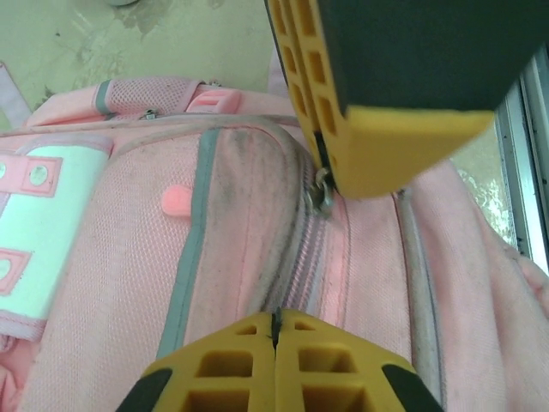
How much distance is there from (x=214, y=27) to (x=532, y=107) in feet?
0.957

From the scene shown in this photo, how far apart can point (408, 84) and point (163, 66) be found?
13.31 inches

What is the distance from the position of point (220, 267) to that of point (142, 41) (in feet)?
1.098

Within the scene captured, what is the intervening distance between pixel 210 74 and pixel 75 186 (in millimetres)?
178

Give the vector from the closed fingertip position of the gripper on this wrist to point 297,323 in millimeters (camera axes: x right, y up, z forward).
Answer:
(4, 6, -10)

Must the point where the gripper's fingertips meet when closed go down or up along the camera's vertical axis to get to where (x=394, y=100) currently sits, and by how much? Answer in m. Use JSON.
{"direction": "up", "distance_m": 0.054}

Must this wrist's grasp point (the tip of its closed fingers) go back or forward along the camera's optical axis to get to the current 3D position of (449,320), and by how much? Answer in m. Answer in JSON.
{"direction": "forward", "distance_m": 0.029}

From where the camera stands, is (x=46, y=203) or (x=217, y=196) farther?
(x=46, y=203)

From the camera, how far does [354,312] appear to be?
0.385 ft

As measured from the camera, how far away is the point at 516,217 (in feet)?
0.747

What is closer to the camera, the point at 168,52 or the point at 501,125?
the point at 501,125

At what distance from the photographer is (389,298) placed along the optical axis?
0.118 meters

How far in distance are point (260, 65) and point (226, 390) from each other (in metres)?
0.300

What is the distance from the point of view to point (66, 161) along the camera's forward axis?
207mm

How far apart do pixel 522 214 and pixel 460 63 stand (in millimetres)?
219

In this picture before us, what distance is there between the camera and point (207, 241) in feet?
0.442

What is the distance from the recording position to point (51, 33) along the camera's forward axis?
0.417m

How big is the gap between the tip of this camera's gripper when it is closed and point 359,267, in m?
0.044

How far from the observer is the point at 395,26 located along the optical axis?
0.186 ft

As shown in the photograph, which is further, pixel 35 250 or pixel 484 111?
pixel 35 250

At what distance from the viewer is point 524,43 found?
60mm

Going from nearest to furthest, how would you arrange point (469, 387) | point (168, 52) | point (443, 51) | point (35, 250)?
point (443, 51) < point (469, 387) < point (35, 250) < point (168, 52)

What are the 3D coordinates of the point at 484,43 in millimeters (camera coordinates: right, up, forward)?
(39, 29, 60)

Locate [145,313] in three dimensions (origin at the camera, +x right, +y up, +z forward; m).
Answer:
(-0.051, -0.043, 0.134)

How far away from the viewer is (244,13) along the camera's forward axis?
34.0 cm

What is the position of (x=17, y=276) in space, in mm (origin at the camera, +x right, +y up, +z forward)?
(-147, -41, 192)

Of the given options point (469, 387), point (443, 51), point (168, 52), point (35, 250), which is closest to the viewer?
point (443, 51)
